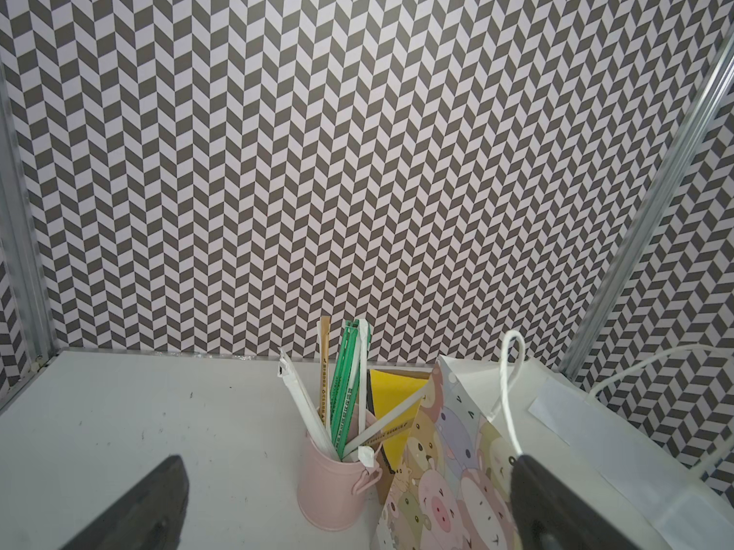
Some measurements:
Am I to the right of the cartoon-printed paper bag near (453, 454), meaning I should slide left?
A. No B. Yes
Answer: A.
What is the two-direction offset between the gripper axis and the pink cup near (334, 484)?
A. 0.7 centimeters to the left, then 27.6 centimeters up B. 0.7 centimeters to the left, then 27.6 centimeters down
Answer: B.
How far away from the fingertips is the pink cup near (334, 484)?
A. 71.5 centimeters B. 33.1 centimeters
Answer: B.
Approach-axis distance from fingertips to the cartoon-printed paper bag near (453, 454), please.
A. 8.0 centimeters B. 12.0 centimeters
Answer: B.
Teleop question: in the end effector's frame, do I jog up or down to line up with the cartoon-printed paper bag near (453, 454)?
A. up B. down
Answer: B.
